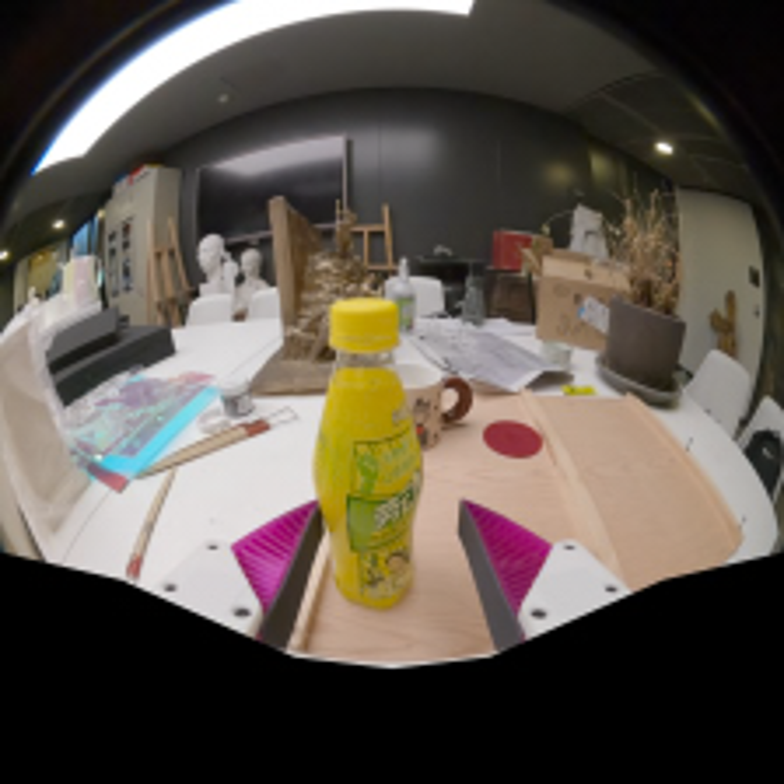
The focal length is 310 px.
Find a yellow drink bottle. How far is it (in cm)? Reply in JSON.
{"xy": [369, 460], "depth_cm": 13.9}
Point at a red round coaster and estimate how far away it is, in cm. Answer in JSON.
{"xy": [509, 439], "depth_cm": 41.9}
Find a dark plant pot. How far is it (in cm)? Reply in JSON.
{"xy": [642, 348], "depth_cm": 49.4}
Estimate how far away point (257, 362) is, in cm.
72.4
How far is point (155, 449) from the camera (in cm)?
36.0
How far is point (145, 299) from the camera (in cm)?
215.3
